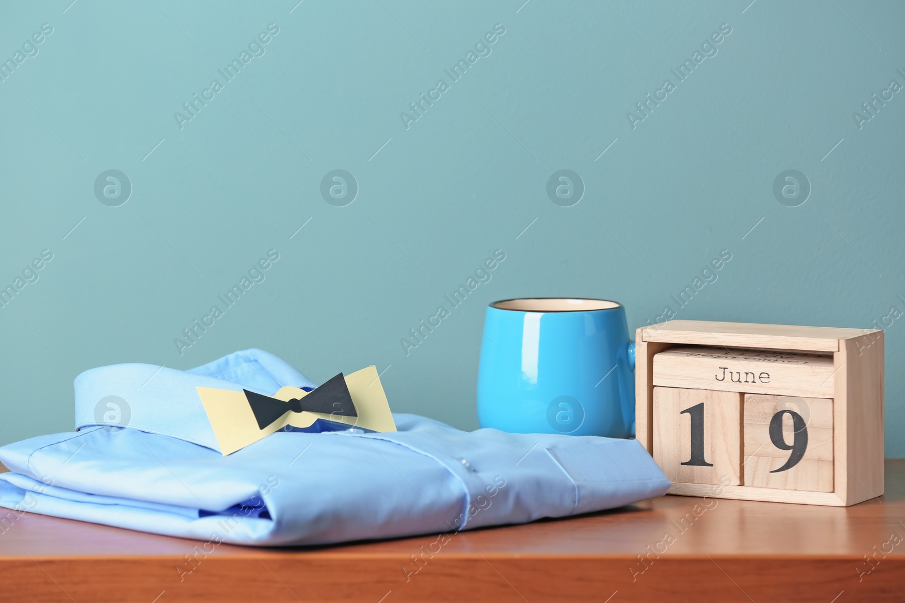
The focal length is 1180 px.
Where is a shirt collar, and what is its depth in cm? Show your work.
Pixel: (174, 393)
Opposite edges: (76, 408), (304, 376)
Apparent size = sqrt((304 - 76)^2 + (408 - 376)^2) = 230 px
True size: about 13.1 cm
Distance from the camera = focal length * true size / apparent size = 1180 * 13.1 / 230 = 67.2 cm
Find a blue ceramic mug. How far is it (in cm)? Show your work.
Pixel: (557, 368)
Opposite edges: (482, 354), (633, 381)
Apparent size = sqrt((633 - 482)^2 + (381 - 354)^2) = 153 px
True size: about 9.0 cm
Distance from the camera = focal length * true size / apparent size = 1180 * 9.0 / 153 = 69.4 cm
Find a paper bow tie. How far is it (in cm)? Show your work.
Pixel: (301, 412)
Opposite edges: (208, 417), (386, 398)
Apparent size = sqrt((386 - 208)^2 + (417 - 398)^2) = 179 px
True size: about 10.0 cm
Distance from the camera = focal length * true size / apparent size = 1180 * 10.0 / 179 = 65.9 cm
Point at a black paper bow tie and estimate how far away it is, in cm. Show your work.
Pixel: (310, 402)
Opposite edges: (251, 410), (351, 396)
Apparent size = sqrt((351 - 251)^2 + (410 - 396)^2) = 101 px
True size: about 5.7 cm
Distance from the camera = focal length * true size / apparent size = 1180 * 5.7 / 101 = 66.6 cm
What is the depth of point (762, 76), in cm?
77.2
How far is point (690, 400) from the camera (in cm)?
66.1
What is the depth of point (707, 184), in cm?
78.0
